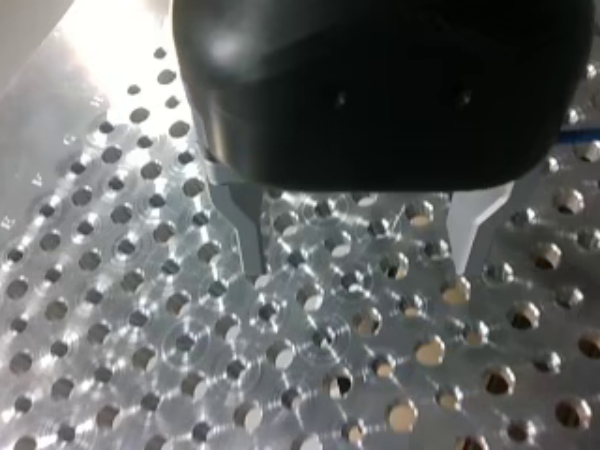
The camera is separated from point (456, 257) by 16.2 centimeters.
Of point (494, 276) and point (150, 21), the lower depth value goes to point (494, 276).
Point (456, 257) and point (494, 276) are 1.7 centimeters apart.
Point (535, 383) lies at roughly 15.4 centimeters from the camera.
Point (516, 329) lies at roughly 16.2 centimeters from the camera.
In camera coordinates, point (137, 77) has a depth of 24.3 centimeters.
